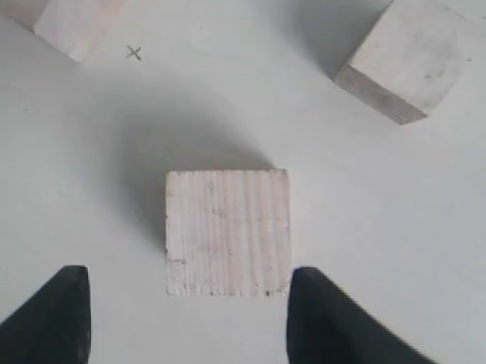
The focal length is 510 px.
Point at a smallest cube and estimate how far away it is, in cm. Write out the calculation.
Position in the image: (406, 52)
Edges: (375, 108), (446, 5)
Size in the image = √((446 - 375)² + (108 - 5)²) = 125 px
Actual size ≈ 5.1 cm
Depth = focal length × actual size / size in the image = 510 × 5.1 / 125 = 20.8 cm
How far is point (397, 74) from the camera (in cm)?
20.4
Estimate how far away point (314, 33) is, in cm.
24.7
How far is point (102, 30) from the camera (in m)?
0.259
